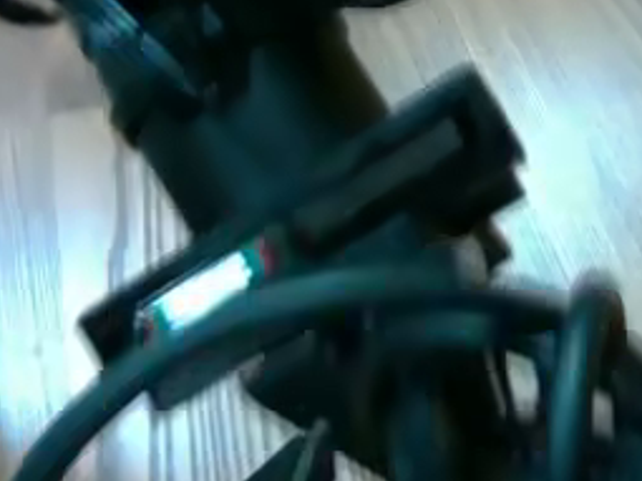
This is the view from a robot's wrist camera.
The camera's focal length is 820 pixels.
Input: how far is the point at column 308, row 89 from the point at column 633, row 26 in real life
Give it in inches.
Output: 15.7 inches
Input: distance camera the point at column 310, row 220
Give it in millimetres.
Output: 175 millimetres
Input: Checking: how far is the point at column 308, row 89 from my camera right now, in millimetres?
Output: 187 millimetres
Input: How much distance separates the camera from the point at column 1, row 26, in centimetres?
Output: 64.0 centimetres
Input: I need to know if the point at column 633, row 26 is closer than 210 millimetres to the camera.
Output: no
